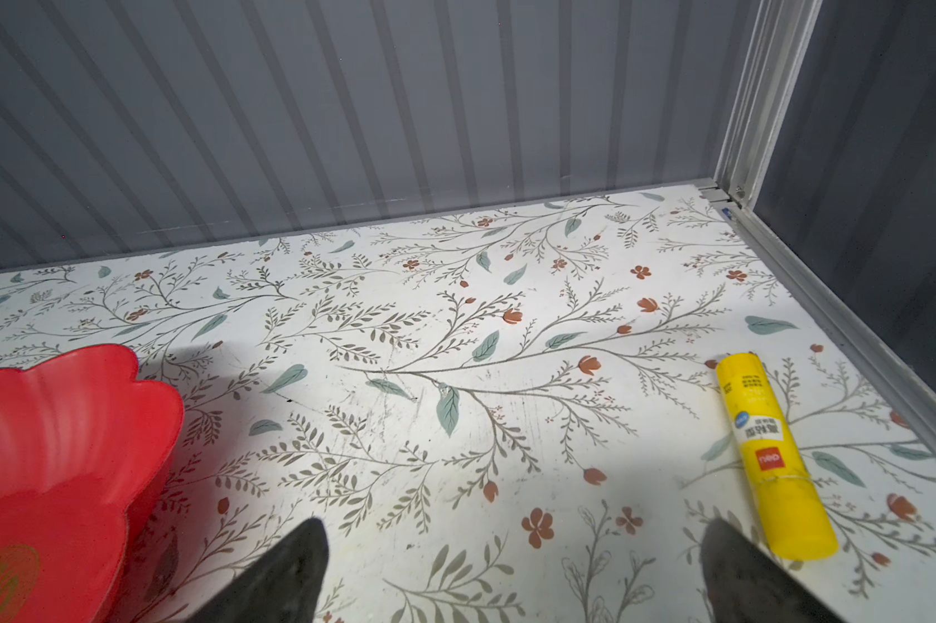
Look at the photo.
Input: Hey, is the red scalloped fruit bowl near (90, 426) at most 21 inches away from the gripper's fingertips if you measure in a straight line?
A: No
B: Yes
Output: B
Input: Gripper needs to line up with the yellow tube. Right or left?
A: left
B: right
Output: B
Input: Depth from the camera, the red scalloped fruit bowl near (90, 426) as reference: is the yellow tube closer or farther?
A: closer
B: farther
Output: A
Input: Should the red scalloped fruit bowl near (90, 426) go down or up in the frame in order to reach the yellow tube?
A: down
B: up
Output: A
